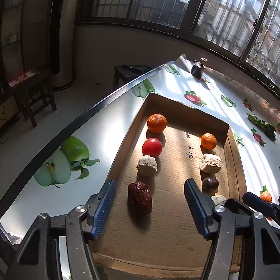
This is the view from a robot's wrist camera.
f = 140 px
### Estimate the camera's range to the dried date at x=140, y=197.
[A] 15.6 centimeters
[B] 11.0 centimeters
A

### What is the Euclidean distance between the point at x=160, y=206 and the tomato at x=151, y=148?
[A] 4.2 centimeters
[B] 8.4 centimeters
B

### How much further away from here is the point at x=37, y=128 than the orange at x=157, y=123?
[A] 133.6 centimeters
[B] 86.9 centimeters
[C] 56.5 centimeters
B

### Compared to the point at x=163, y=218, how much farther from the lens is the cardboard tray at x=234, y=171?
[A] 3.1 centimeters
[B] 1.1 centimeters
[C] 5.3 centimeters
[D] 1.8 centimeters
C

